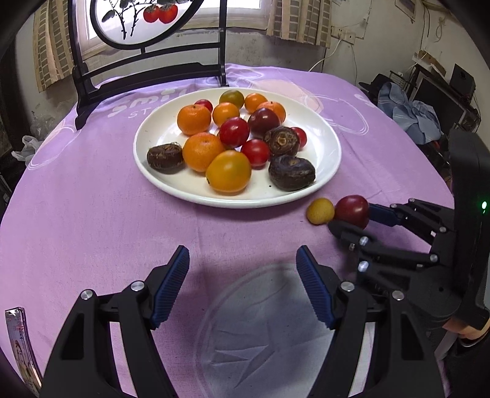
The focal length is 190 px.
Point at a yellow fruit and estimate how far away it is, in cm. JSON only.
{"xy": [320, 212], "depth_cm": 16.4}
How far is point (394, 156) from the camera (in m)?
0.255
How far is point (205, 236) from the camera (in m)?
0.161
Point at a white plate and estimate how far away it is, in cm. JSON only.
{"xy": [159, 129], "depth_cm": 22.9}
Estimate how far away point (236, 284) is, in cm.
13.9
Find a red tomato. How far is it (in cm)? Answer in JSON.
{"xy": [256, 149], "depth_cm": 18.5}
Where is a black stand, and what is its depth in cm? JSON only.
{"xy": [153, 76], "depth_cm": 31.7}
